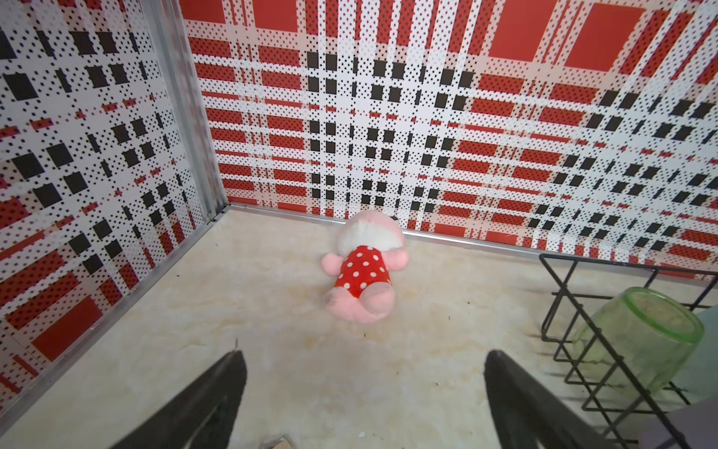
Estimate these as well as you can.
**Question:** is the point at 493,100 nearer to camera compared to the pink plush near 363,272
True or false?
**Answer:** false

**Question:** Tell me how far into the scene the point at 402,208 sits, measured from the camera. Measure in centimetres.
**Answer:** 56 centimetres

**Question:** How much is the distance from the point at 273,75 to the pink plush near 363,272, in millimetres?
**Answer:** 347 millimetres

